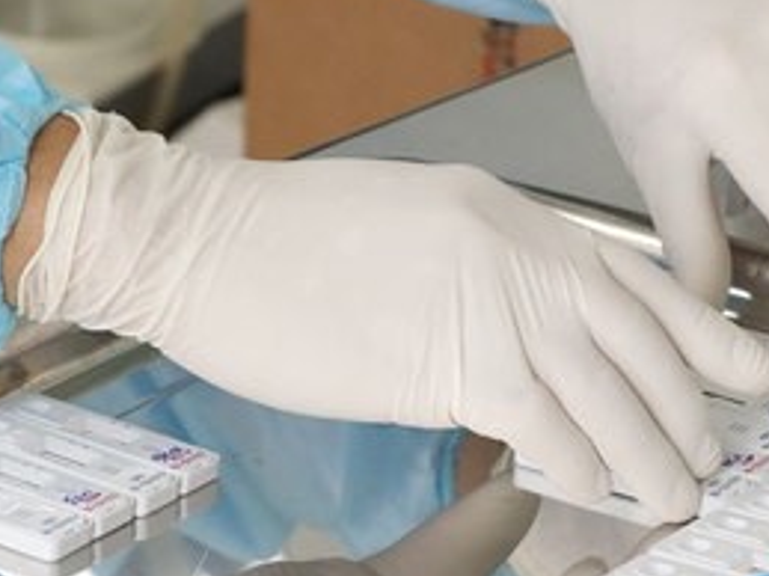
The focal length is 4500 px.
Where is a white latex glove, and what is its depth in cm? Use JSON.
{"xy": [396, 304], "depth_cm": 121.0}
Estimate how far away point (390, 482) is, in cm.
125.4
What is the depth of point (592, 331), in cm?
121.2
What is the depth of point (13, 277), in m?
1.227
